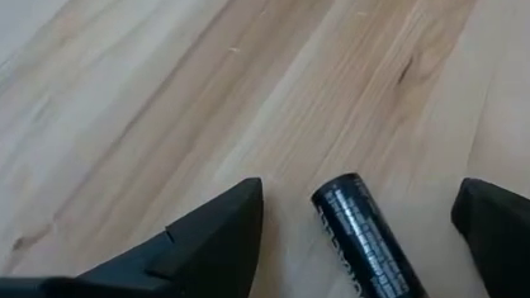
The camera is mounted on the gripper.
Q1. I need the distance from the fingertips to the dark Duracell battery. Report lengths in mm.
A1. 31

